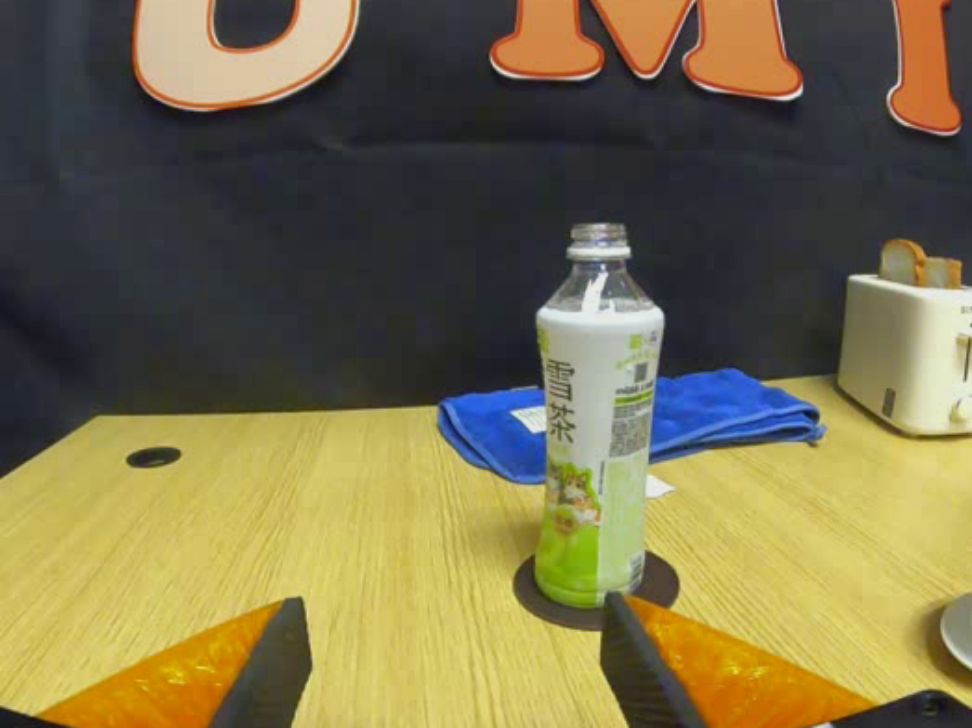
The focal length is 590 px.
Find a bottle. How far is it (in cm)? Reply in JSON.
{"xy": [599, 318], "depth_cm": 26.7}
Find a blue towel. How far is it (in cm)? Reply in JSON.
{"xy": [714, 405], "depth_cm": 58.3}
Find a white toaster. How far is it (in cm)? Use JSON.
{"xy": [920, 331], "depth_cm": 47.1}
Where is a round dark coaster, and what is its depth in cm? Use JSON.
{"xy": [656, 587], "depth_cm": 32.5}
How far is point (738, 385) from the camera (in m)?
0.634
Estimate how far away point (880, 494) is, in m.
0.408
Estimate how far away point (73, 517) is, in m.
0.408
